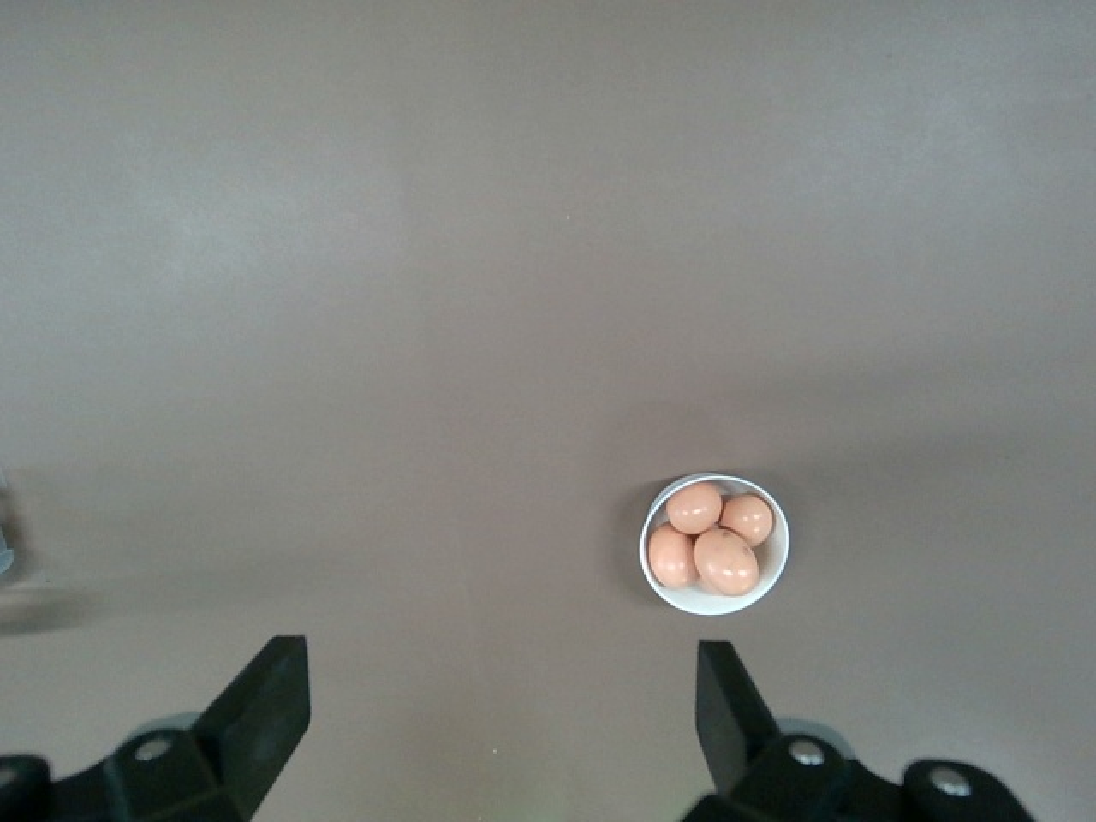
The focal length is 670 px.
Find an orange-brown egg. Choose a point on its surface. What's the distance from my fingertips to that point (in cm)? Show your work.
Where the fingertips would meet: pixel (508, 655), depth: about 16.4 cm
Orange-brown egg: pixel (668, 548), depth: about 52.4 cm
Ahead = object depth - fingertip depth = 52.4 - 16.4 = 36.0 cm
Right of the fingertips: about 10.3 cm
Down from the fingertips: about 4.7 cm
Straight-line distance = sqrt(ahead^2 + right^2 + down^2) = sqrt(36.0^2 + 10.3^2 + 4.7^2) = 37.7 cm
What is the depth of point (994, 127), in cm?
49.8
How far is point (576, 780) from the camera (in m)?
0.624
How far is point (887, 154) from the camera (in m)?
0.502
